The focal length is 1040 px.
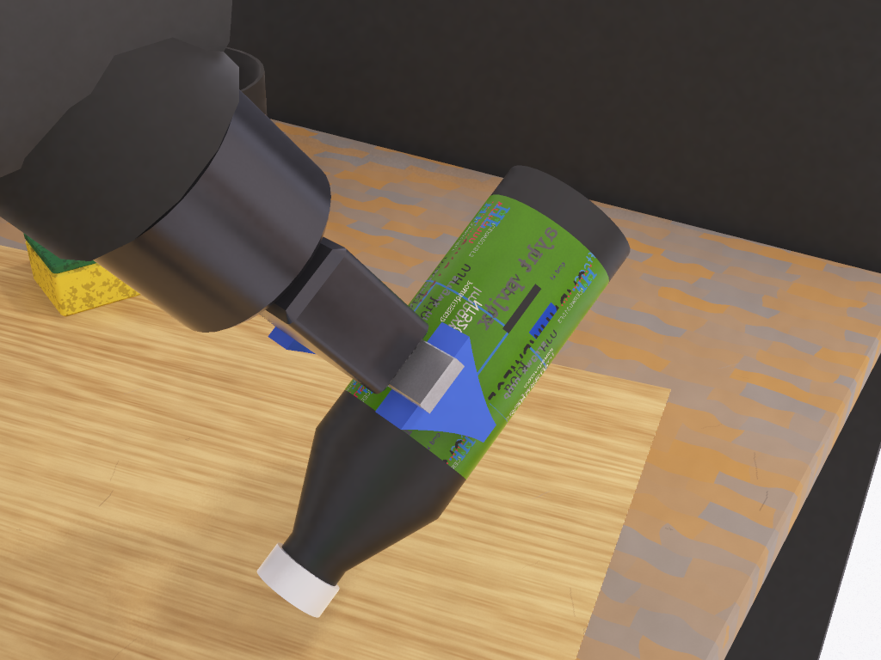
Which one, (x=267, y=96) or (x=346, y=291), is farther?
(x=267, y=96)

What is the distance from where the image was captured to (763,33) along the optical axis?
0.71 m

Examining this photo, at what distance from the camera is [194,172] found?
0.922 ft

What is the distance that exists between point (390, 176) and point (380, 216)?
0.258 feet

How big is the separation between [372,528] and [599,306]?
0.34 meters

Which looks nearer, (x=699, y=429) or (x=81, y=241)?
(x=81, y=241)

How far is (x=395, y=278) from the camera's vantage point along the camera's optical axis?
0.72 m

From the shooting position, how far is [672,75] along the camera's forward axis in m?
0.76

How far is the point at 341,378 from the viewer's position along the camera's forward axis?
615mm

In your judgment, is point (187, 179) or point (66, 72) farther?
point (187, 179)

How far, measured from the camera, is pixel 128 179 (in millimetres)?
272

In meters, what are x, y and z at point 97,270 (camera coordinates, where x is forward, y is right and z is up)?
(0.670, -0.222, 0.039)

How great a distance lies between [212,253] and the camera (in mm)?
299

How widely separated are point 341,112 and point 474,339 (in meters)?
0.61

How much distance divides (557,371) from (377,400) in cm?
25.5

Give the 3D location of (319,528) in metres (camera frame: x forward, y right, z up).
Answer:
(0.388, -0.045, -0.074)

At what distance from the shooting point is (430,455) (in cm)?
38.2
